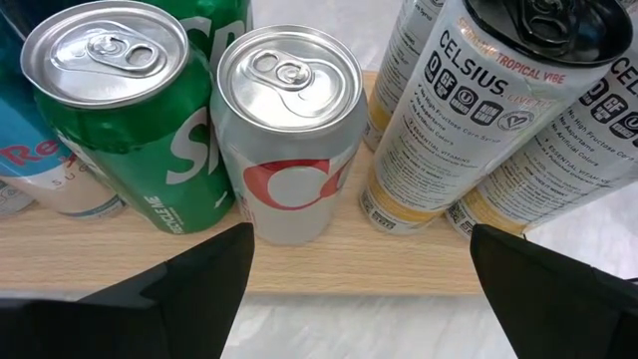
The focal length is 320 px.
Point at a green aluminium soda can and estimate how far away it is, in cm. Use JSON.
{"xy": [116, 70], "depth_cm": 11.7}
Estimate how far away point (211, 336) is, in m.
0.079
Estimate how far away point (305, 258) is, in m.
0.210
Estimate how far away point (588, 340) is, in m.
0.062
